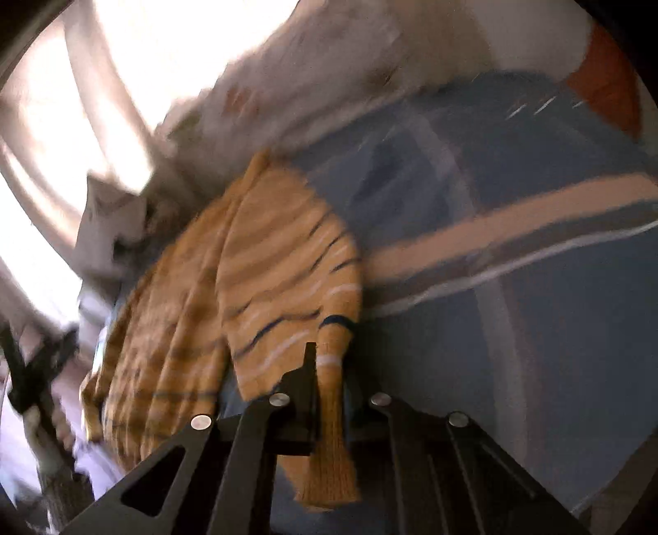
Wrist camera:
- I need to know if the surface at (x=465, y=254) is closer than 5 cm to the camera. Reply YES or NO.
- NO
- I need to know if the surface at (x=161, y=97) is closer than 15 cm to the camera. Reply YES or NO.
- NO
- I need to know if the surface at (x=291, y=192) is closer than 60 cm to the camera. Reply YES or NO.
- YES
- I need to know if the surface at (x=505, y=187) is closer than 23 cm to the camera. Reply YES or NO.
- YES
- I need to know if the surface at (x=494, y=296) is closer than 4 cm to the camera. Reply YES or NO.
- NO
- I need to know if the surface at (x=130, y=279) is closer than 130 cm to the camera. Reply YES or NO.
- YES
